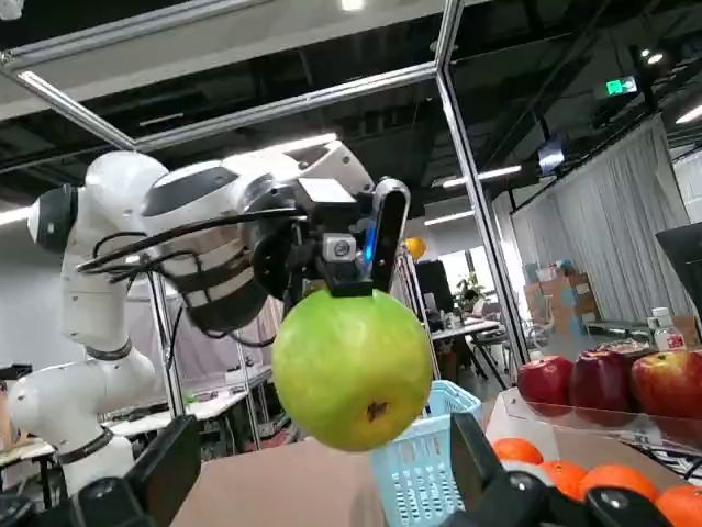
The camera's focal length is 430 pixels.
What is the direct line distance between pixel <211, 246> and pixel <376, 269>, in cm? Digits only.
15.5
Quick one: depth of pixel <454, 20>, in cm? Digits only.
123.8
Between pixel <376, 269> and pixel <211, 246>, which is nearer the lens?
pixel <376, 269>
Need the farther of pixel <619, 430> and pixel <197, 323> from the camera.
pixel <619, 430>
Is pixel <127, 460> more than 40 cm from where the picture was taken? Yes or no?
yes
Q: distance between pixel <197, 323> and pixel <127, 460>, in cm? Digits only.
47.3
